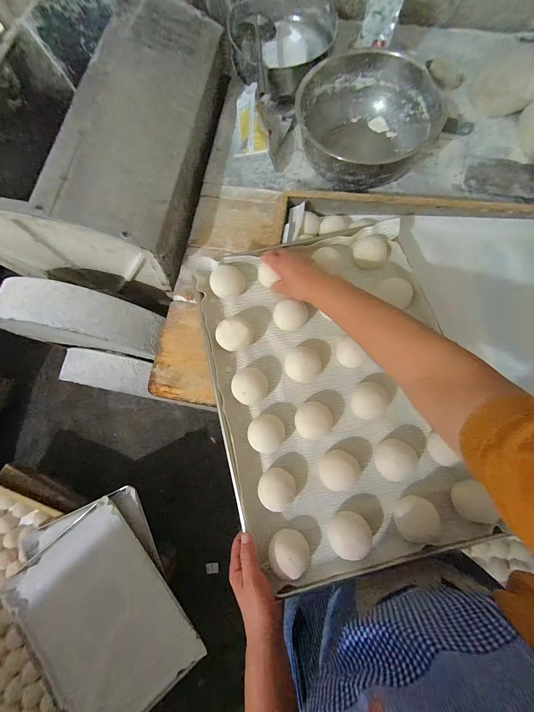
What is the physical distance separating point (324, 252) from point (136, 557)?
3.683ft

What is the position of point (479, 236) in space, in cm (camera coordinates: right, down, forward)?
(44.1, -24.8, 54.1)

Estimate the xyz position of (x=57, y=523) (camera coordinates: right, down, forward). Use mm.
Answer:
(-735, 588, 912)

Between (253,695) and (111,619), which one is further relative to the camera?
(111,619)

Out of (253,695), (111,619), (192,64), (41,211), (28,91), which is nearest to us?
(253,695)

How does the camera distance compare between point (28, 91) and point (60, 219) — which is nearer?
point (60, 219)

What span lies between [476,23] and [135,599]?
2.060 metres

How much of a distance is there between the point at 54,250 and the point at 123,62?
16.37 inches

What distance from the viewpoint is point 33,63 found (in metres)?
0.730

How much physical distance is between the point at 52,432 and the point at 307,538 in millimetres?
1442

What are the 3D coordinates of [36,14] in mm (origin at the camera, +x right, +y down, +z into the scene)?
(-603, -894, 682)

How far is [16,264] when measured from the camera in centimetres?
71.5

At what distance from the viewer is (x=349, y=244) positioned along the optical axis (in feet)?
1.749

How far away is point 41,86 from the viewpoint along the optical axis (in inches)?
29.71

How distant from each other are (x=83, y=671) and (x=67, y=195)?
132.4 cm

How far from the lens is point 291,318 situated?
490 millimetres

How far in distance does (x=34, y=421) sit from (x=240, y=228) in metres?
1.435

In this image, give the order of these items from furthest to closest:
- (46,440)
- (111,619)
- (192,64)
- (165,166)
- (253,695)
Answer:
(46,440), (111,619), (192,64), (165,166), (253,695)

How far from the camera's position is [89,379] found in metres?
0.799

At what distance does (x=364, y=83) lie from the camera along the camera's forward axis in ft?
2.105

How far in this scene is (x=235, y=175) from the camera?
2.176ft

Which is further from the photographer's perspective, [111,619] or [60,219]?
[111,619]

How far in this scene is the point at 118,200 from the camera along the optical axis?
509 millimetres
